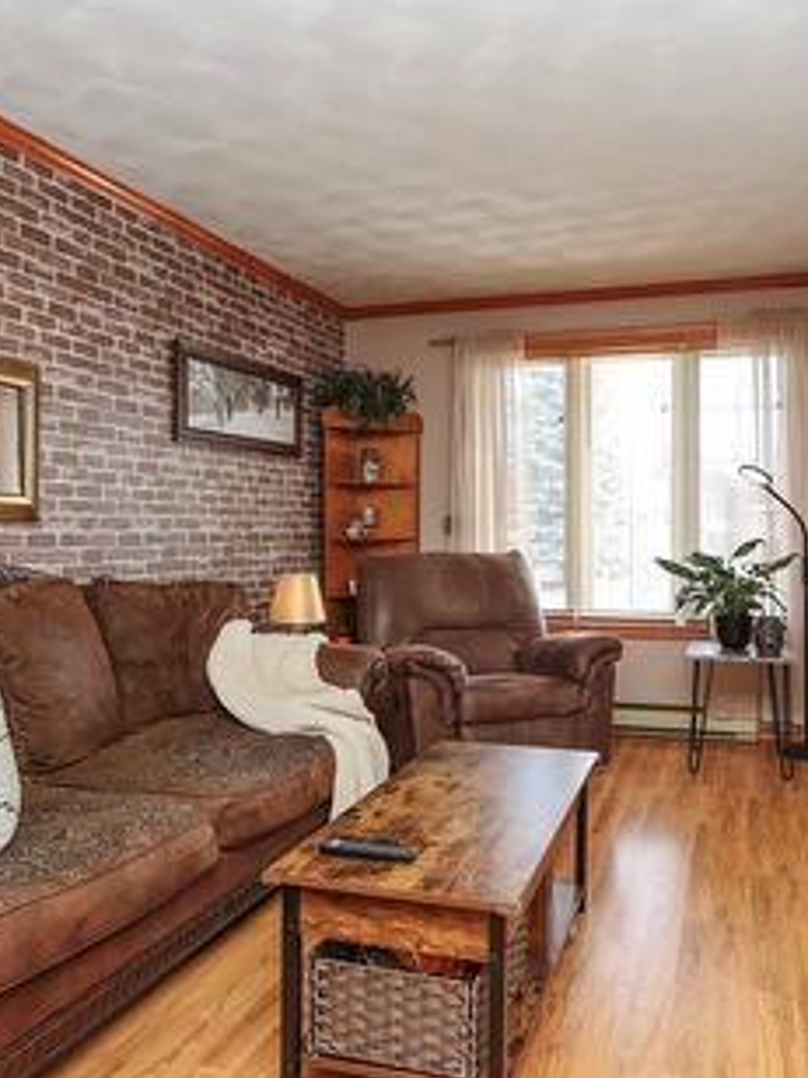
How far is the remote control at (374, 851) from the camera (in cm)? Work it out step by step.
Opposite edges: (317, 845), (418, 855)
Physical size across the view ≈ 19.9 cm
Size in the image = √((418 − 317)² + (855 − 845)²) = 101 px
Focal length ≈ 840 px
Distance from the camera = focal length × physical size / size in the image = 840 × 19.9 / 101 = 165.5 cm
